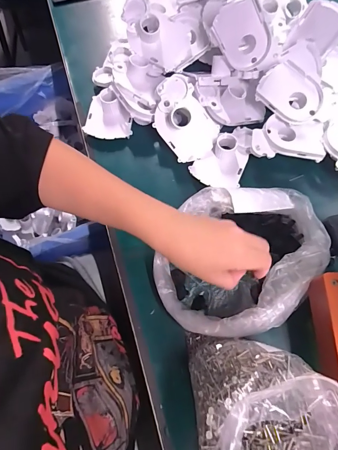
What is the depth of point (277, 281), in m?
0.33
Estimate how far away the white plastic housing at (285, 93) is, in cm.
42.2
